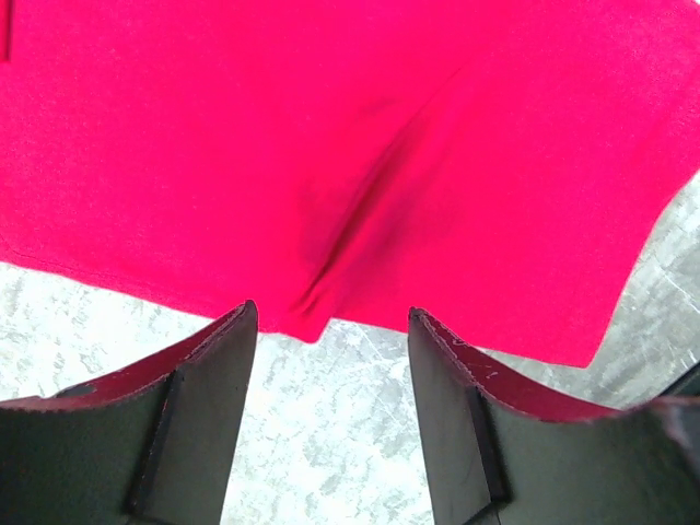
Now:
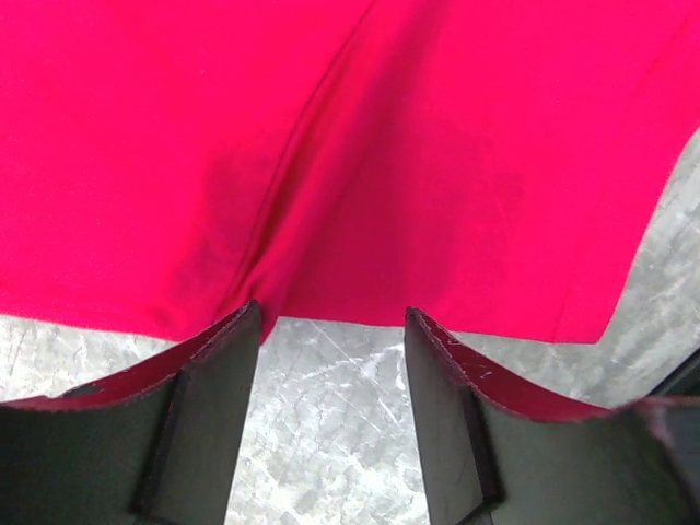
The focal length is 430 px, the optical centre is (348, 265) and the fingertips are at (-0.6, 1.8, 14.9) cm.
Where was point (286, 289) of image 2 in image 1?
[343, 297]
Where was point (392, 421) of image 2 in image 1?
[411, 418]
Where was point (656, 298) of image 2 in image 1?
[637, 334]
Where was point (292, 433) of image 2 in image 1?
[328, 420]
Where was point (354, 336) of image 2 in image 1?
[389, 341]
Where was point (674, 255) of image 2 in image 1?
[652, 300]
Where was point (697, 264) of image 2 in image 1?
[671, 309]
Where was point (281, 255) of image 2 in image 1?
[343, 269]
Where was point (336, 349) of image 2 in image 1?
[373, 350]
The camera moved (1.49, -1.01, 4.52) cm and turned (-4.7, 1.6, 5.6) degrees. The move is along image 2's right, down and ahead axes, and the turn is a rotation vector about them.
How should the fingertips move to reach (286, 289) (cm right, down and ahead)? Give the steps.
Same point in image 1: (343, 297)
Lens distortion: small
Corrected for the turn = (343, 297) rotated by (4.7, -1.6, -5.6) degrees = (332, 263)
Disparity in x = 332 − 286 = 46 px
Pixels from centre = 332 − 348 = -16 px
Depth = (focal length × move right − pixels from centre × move ahead) ÷ disparity = (430 × 1.49 − (-16) × 4.52) ÷ 46 = (640.7 − (-72.32)) ÷ 46 = 713.02 ÷ 46 = 15.5 cm
Right of the camera = (x − centre x) × depth ÷ focal length = (286 − 348) × 15.5 ÷ 430 = -2.2 cm
Down from the camera = (y − centre y) × depth ÷ focal length = (289 − 265) × 15.5 ÷ 430 = 0.9 cm
From the fingertips = (right, down, depth) − fingertips = (-2.2, 0.9, 15.5) − (-0.6, 1.8, 14.9) = (-1.6, -0.9, 0.6) cm
Is that point where the fingertips would close? maybe
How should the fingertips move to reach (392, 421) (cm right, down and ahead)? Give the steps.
Same point in image 1: (411, 418)
Lens distortion: small
Corrected for the turn = (411, 418) rotated by (4.7, -1.6, -5.6) degrees = (410, 373)
Disparity in y = 373 − 421 = -48 px
Pixels from centre = 373 − 265 = 108 px
Depth = (focal length × move down − pixels from centre × move ahead) ÷ disparity = (430 × (-1.01) − 108 × 4.52) ÷ (-48) = (-434.3 − 488.16) ÷ (-48) = -922.46 ÷ (-48) = 19.2 cm
Right of the camera = (x − centre x) × depth ÷ focal length = (392 − 348) × 19.2 ÷ 430 = 2.0 cm
Down from the camera = (y − centre y) × depth ÷ focal length = (421 − 265) × 19.2 ÷ 430 = 7.0 cm
From the fingertips = (right, down, depth) − fingertips = (2.0, 7.0, 19.2) − (-0.6, 1.8, 14.9) = (2.6, 5.2, 4.3) cm
Is that point where the fingertips would close? no
